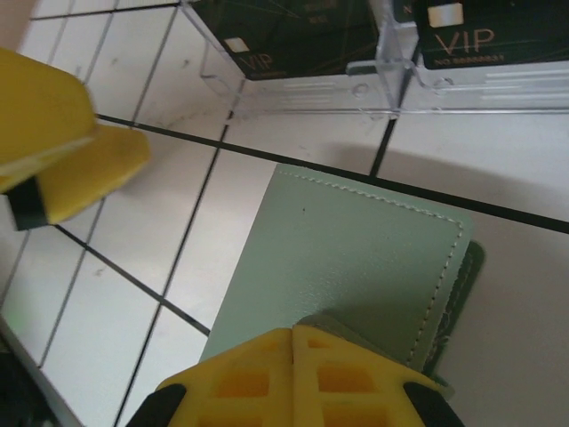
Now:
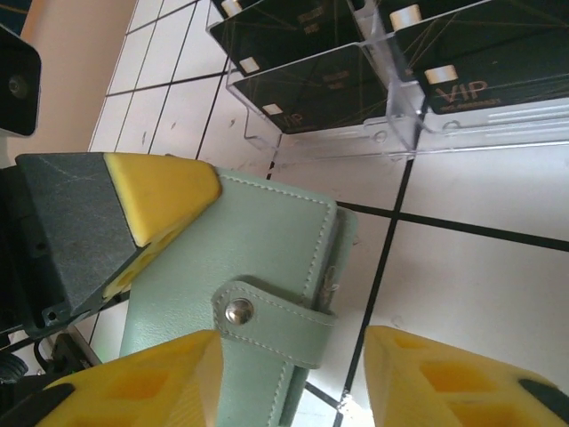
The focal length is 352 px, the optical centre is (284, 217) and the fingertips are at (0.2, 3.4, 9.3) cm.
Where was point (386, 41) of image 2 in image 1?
out of view
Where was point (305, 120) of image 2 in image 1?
[274, 63]
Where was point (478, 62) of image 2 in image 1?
[493, 3]
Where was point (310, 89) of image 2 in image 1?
[287, 21]
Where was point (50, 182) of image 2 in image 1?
out of view
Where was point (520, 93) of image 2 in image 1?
[527, 51]
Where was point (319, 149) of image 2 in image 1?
[288, 100]
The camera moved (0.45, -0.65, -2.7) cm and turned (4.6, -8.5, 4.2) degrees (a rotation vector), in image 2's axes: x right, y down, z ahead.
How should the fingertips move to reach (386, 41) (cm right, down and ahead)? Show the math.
Same point in image 1: out of view, so can't triangulate
Estimated depth ~ 14.3 cm
Right of the camera = (x - centre x) * depth / focal length = (386 - 284) * 14.3 / 352 = 4.1 cm
Down from the camera = (y - centre y) * depth / focal length = (41 - 217) * 14.3 / 352 = -7.2 cm
From the fingertips = (right, down, depth) - fingertips = (4.1, -7.2, 14.3) - (0.2, 3.4, 9.3) = (3.9, -10.6, 5.0) cm
Would closing now pinch that exact spot? no
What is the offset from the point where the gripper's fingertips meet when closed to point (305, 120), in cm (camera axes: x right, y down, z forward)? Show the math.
Same point in image 1: (274, 63)
Lens distortion: small
Without the rotation = (274, 63) rotated by (-4.6, 8.5, -4.2) degrees = (316, 94)
Parallax in y = 94 - 120 = -26 px
Pixels from centre = 94 - 217 = -123 px
Depth = (focal length * move down - pixels from centre * move ahead) / parallax = (352 * (-0.65) - (-123) * (-2.7)) / (-26) = (-228.8 - 332.1) / (-26) = -560.9 / (-26) = 21.6 cm
Right of the camera = (x - centre x) * depth / focal length = (305 - 284) * 21.6 / 352 = 1.3 cm
Down from the camera = (y - centre y) * depth / focal length = (120 - 217) * 21.6 / 352 = -6.0 cm
From the fingertips = (right, down, depth) - fingertips = (1.3, -6.0, 21.6) - (0.2, 3.4, 9.3) = (1.1, -9.4, 12.3) cm
Would closing now pinch that exact spot? no
